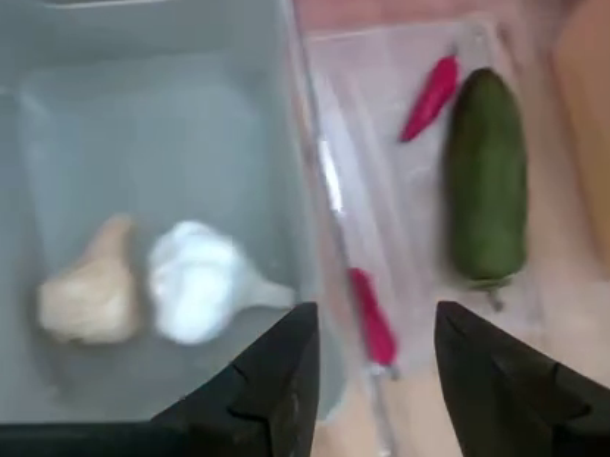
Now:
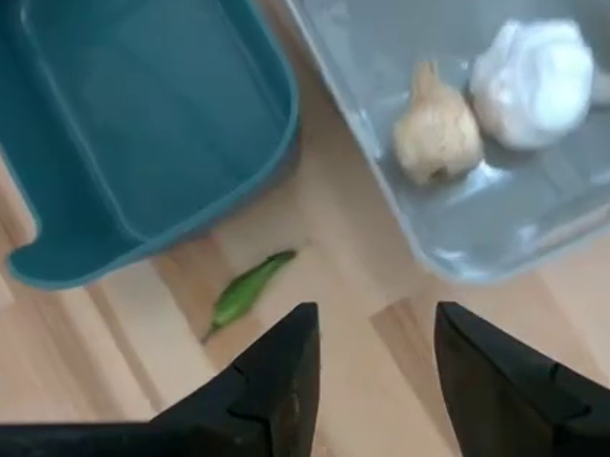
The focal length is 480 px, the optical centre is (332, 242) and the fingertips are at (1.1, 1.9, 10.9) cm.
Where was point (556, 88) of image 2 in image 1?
[191, 306]
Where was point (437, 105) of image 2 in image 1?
[92, 276]
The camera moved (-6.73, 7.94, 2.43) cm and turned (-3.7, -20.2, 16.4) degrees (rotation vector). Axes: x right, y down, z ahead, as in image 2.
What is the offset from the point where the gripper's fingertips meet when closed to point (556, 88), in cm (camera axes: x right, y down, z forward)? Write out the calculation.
In image 1: (191, 306)
Lens distortion: small
Without the rotation = (191, 306) rotated by (3.7, 20.2, -16.4) degrees = (381, 285)
Disparity in y = 285 - 88 = 197 px
Pixels from centre = 285 - 242 = 43 px
Depth = (focal length × move down - pixels from centre × move ahead) / disparity = (480 × 7.94 - 43 × 2.43) / 197 = (3811.2 - 104.49) / 197 = 3706.71 / 197 = 18.8 cm
Right of the camera = (x - centre x) × depth / focal length = (556 - 332) × 18.8 / 480 = 8.8 cm
Down from the camera = (y - centre y) × depth / focal length = (88 - 242) × 18.8 / 480 = -6.0 cm
Offset = (right, down, depth) - fingertips = (8.8, -6.0, 18.8) - (1.1, 1.9, 10.9) = (7.7, -7.9, 7.9) cm
If I closed now, would that point be between the fingertips? no
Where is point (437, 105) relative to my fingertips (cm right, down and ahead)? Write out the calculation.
In image 1: (92, 276)
Lens distortion: small
Without the rotation = (92, 276) rotated by (3.7, 20.2, -16.4) degrees = (290, 280)
Disparity in y = 280 - 105 = 175 px
Pixels from centre = 280 - 242 = 38 px
Depth = (focal length × move down - pixels from centre × move ahead) / disparity = (480 × 7.94 - 38 × 2.43) / 175 = (3811.2 - 92.34) / 175 = 3718.86 / 175 = 21.3 cm
Right of the camera = (x - centre x) × depth / focal length = (437 - 332) × 21.3 / 480 = 4.7 cm
Down from the camera = (y - centre y) × depth / focal length = (105 - 242) × 21.3 / 480 = -6.1 cm
Offset = (right, down, depth) - fingertips = (4.7, -6.1, 21.3) - (1.1, 1.9, 10.9) = (3.6, -8.0, 10.4) cm
If I closed now, would that point be between the fingertips? no
